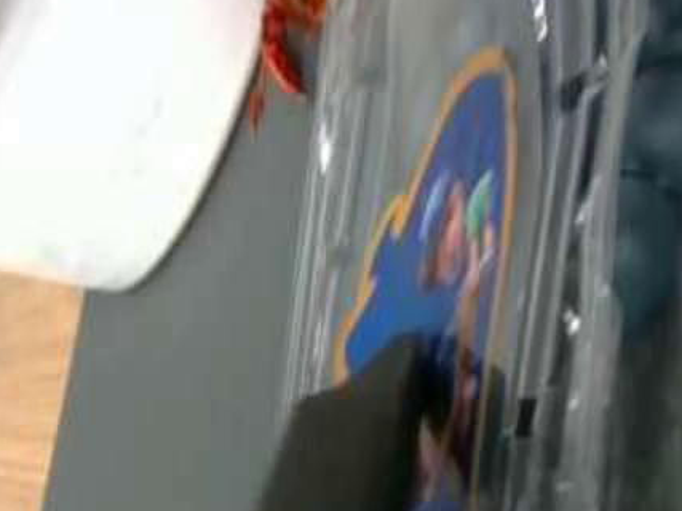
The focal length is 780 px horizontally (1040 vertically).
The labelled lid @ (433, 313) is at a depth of 13.9 centimeters.
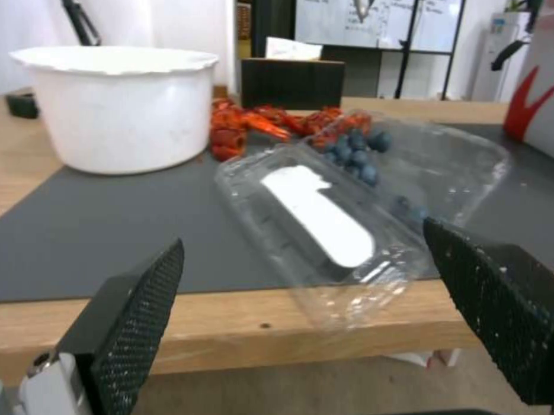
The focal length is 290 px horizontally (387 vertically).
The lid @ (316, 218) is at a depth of 23.3 centimeters.
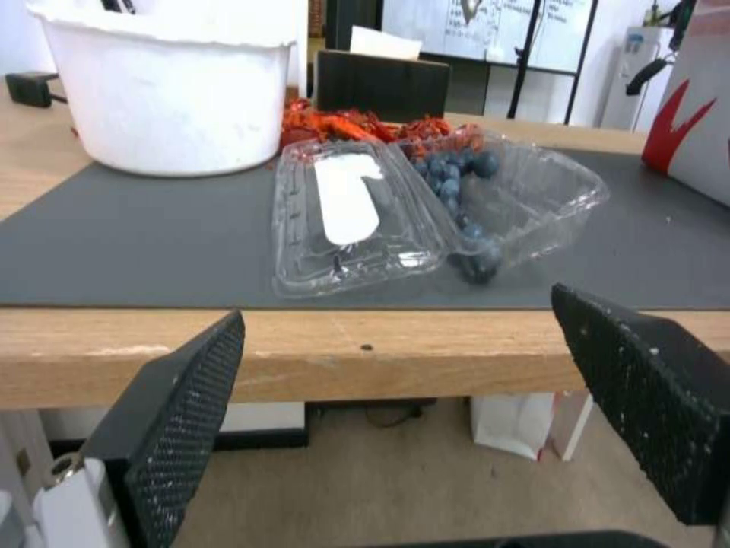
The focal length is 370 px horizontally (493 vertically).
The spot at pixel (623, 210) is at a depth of 39.8 centimeters.
